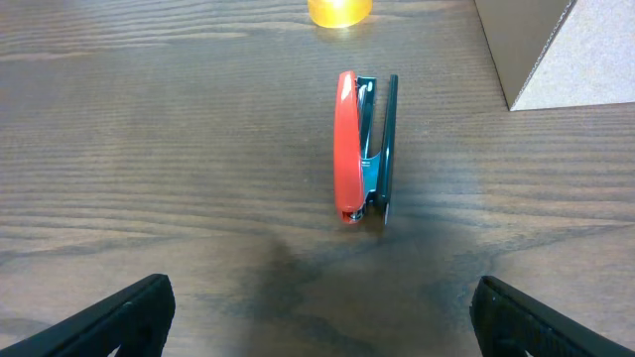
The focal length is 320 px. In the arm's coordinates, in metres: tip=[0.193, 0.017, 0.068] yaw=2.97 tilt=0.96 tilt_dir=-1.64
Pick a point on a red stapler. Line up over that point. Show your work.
Red stapler: at (362, 149)
Where the gripper would land: (338, 318)
Gap right in the image ≈ 0.017 m
Gap up in the image ≈ 0.091 m
Image right, in the arm's axes = (cos(yaw), sin(yaw)) = (cos(2.97), sin(2.97)) = (-0.985, 0.171)
Image up, in the arm's axes = (-sin(yaw), cos(yaw)) = (-0.171, -0.985)
Move = gap right · image right + gap up · image up = 0.017 · (-0.985, 0.171) + 0.091 · (-0.171, -0.985) = (-0.032, -0.087) m
New position = tip + move = (0.193, 0.017) + (-0.032, -0.087) = (0.161, -0.070) m
Distance to move = √((-0.032)² + (-0.087)²) = 0.093 m
Lined up to begin with (within 0.02 m)? 0.093 ≥ 0.02, so no
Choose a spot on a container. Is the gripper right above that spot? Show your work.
Container: at (556, 50)
Where the gripper would land: (338, 318)
Gap right in the image ≈ 0.115 m
Gap up in the image ≈ 0.117 m
Image right, in the arm's axes = (cos(yaw), sin(yaw)) = (cos(2.97), sin(2.97)) = (-0.985, 0.171)
Image up, in the arm's axes = (-sin(yaw), cos(yaw)) = (-0.171, -0.985)
Move = gap right · image right + gap up · image up = 0.115 · (-0.985, 0.171) + 0.117 · (-0.171, -0.985) = (-0.133, -0.096) m
New position = tip + move = (0.193, 0.017) + (-0.133, -0.096) = (0.060, -0.079) m
Distance to move = √((-0.133)² + (-0.096)²) = 0.164 m
Lined up (within 0.02 m)? 0.164 ≥ 0.02, so no
